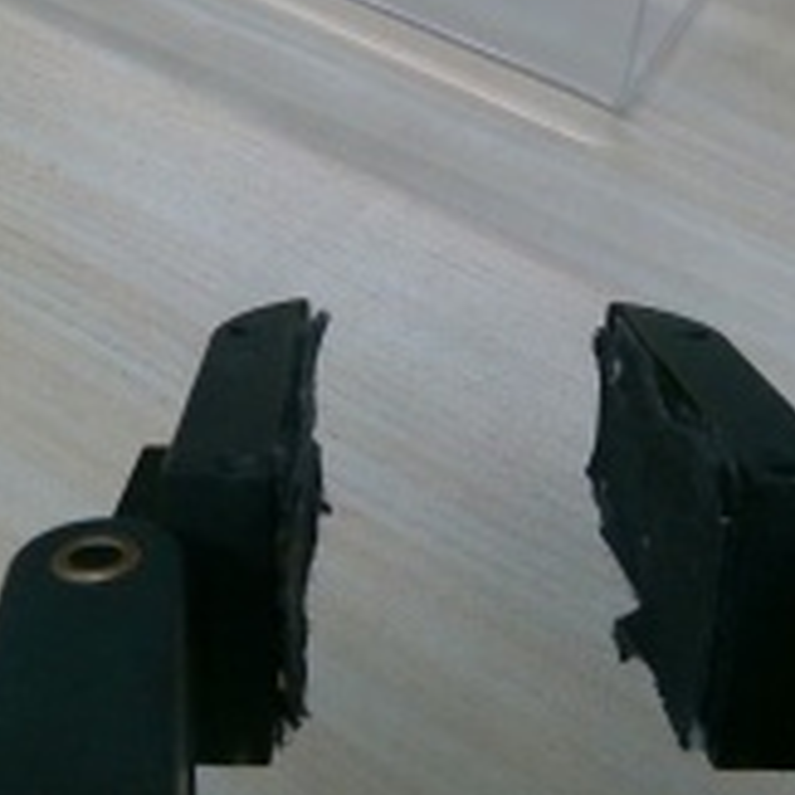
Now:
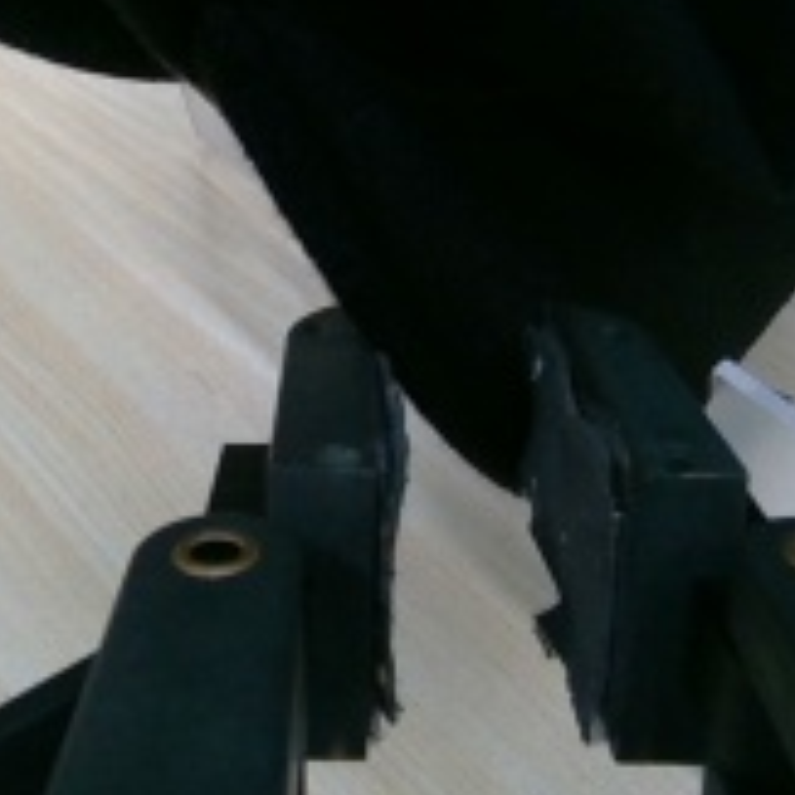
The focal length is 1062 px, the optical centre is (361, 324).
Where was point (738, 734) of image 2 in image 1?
on the gripper
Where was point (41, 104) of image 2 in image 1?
out of view
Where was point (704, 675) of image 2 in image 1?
on the gripper
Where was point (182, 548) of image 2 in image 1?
on the gripper
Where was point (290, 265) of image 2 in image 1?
out of view
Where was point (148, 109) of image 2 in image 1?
out of view
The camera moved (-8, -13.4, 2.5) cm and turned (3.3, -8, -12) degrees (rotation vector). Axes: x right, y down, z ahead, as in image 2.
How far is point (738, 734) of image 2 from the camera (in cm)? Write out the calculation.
Match in image 1: it moves with the camera, so can't triangulate
Depth by eye ≈ 7.2 cm
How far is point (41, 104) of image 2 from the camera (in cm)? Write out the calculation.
Match in image 1: out of view, so can't triangulate
Depth by eye ≈ 29.5 cm
